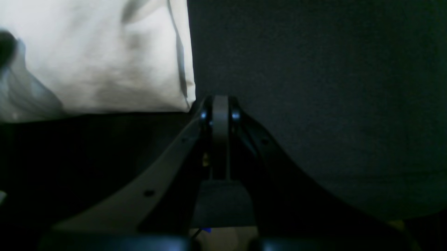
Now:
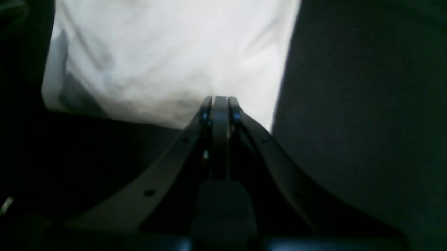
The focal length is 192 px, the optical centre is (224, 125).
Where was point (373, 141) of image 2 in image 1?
[299, 80]
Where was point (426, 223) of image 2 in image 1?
[379, 149]
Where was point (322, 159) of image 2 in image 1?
[257, 110]
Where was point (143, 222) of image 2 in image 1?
on the gripper
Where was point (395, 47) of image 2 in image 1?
out of view
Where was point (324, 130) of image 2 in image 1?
[250, 82]
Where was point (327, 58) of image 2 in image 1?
[231, 12]
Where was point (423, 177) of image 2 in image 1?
[360, 104]
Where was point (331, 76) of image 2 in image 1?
[240, 28]
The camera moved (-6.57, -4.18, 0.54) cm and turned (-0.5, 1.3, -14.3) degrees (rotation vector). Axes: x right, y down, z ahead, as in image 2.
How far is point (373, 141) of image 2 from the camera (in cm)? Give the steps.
In image 1: (299, 80)
Lens distortion: small
Without the rotation = (299, 80) rotated by (0.5, -1.3, 14.3) degrees = (303, 98)
Parallax in x = 303 − 373 = -70 px
Pixels from centre = 303 − 224 = 79 px
Depth = (focal length × move right − pixels from centre × move ahead) / parallax = (192 × (-6.57) − 79 × 0.54) / (-70) = (-1261.44 − 42.66) / (-70) = -1304.1 / (-70) = 18.6 cm
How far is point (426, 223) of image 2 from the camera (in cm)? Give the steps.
In image 1: (379, 149)
Lens distortion: too large to triangulate
Depth by eye ≈ 19.5 cm
